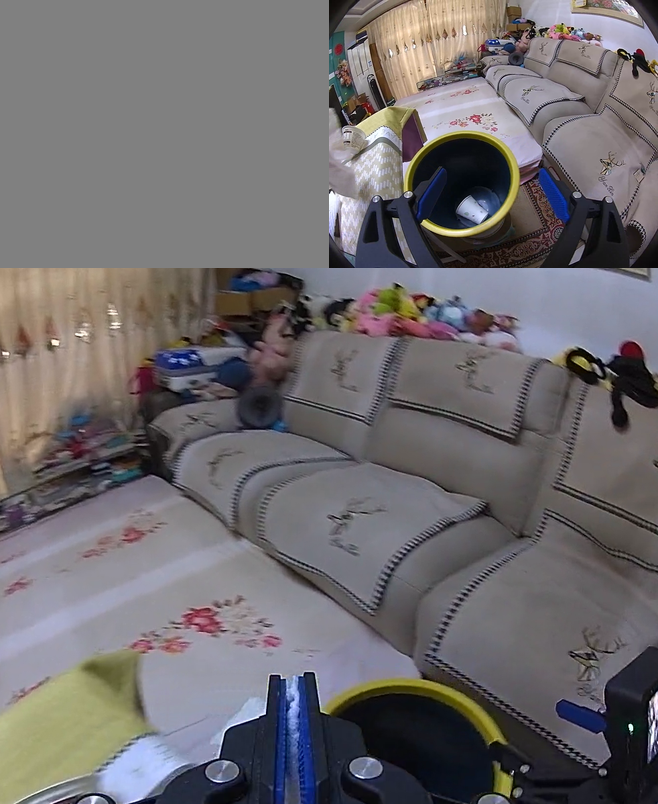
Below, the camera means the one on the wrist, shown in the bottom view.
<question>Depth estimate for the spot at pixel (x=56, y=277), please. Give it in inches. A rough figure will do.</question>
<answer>66</answer>
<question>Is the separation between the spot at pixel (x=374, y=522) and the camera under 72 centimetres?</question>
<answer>no</answer>
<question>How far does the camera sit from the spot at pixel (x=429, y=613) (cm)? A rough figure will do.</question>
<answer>96</answer>
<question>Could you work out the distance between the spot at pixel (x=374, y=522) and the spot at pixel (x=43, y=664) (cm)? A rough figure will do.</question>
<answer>110</answer>
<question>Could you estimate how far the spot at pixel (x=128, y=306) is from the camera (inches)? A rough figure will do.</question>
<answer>81</answer>
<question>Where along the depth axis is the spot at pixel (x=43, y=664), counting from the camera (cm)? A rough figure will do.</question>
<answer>100</answer>
